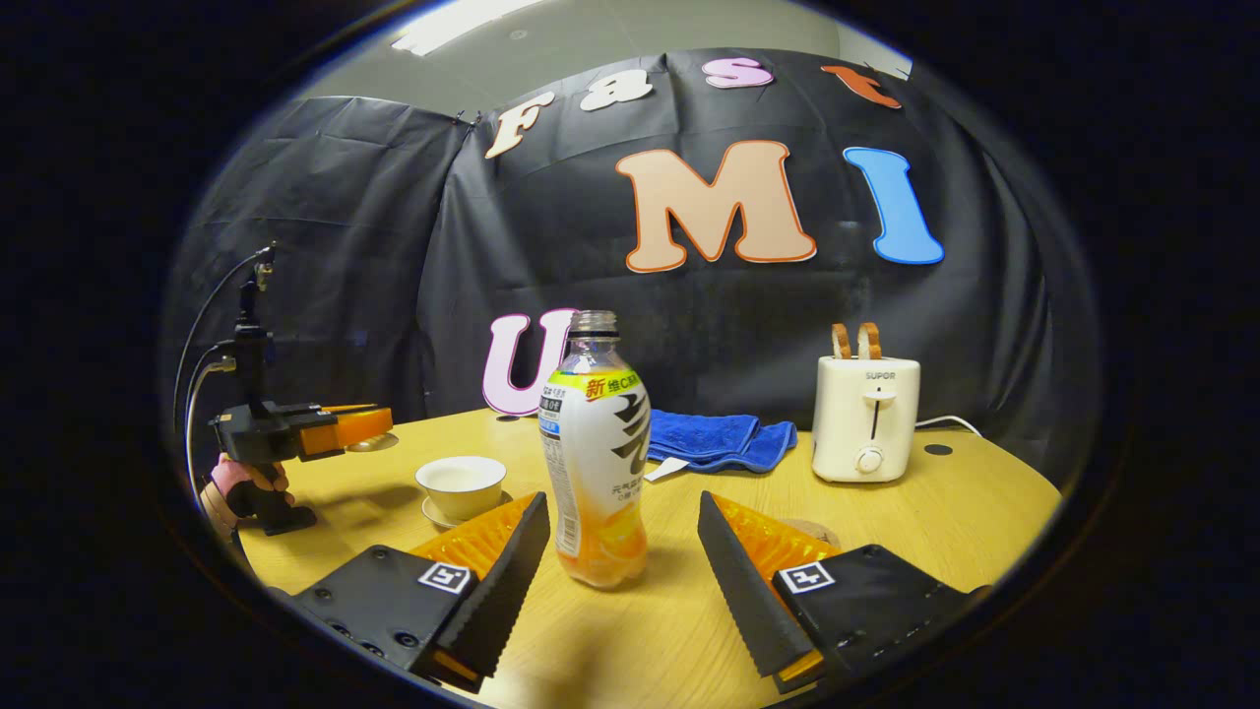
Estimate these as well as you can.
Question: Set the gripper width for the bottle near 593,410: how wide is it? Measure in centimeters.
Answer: 5.9 centimeters

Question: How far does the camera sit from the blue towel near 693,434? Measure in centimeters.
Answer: 56.7 centimeters

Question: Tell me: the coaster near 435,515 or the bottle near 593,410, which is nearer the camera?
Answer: The bottle

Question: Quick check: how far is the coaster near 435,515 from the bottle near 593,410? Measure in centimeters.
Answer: 23.3 centimeters

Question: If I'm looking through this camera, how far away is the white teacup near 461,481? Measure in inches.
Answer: 10.8 inches

